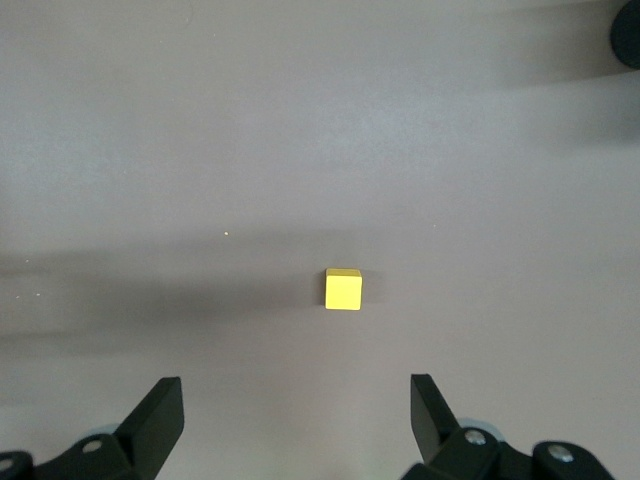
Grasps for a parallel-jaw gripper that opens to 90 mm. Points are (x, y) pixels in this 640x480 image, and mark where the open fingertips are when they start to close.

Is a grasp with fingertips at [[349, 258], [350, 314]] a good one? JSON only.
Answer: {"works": true}

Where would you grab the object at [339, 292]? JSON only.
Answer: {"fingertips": [[319, 286], [366, 286]]}

